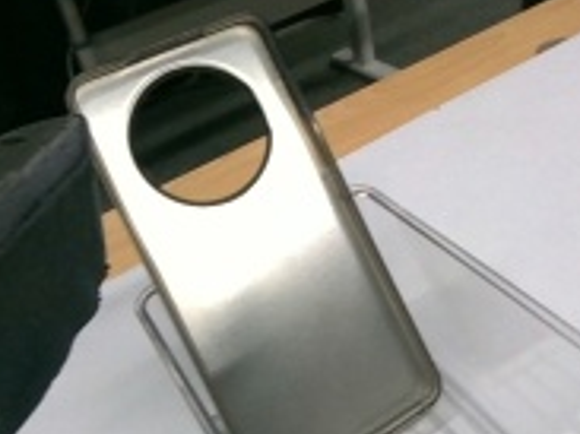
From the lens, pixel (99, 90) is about 0.245 meters away.
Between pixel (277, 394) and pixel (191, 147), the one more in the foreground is pixel (277, 394).
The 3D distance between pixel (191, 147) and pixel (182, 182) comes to 1.429 meters.
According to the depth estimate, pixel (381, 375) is 0.259 meters from the camera.
